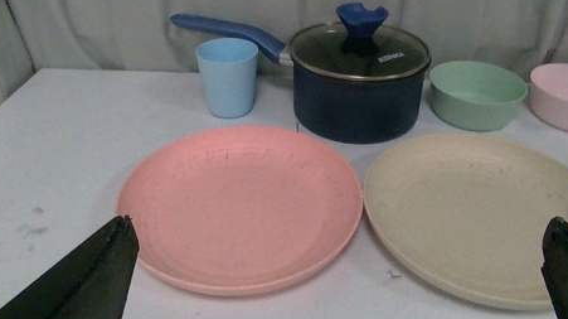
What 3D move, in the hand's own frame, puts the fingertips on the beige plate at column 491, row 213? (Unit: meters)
Right: 0.191 meters, down: 0.249 meters and forward: 0.288 meters.
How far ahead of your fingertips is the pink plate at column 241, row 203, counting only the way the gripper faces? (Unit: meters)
0.305 meters.
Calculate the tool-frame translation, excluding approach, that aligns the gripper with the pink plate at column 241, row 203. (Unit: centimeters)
Left: 4.9 centimeters and down: 25.0 centimeters.
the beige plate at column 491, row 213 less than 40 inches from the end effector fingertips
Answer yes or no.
Yes.
